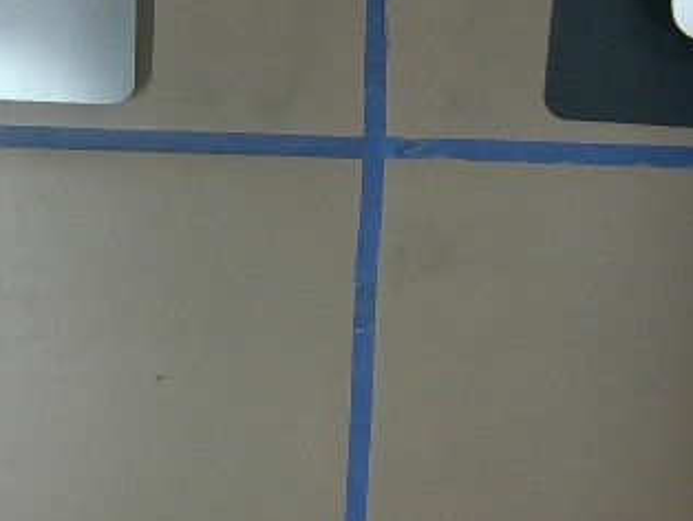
Need depth of pixel (175,330) from the camera. -> 0.468 metres
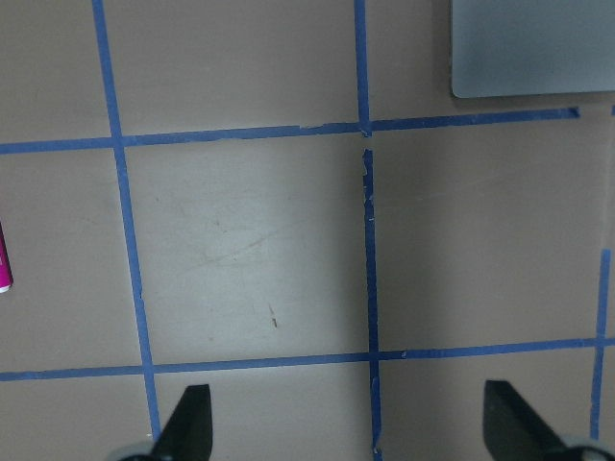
Need depth of pixel (528,381) from the camera. -> 0.481 metres
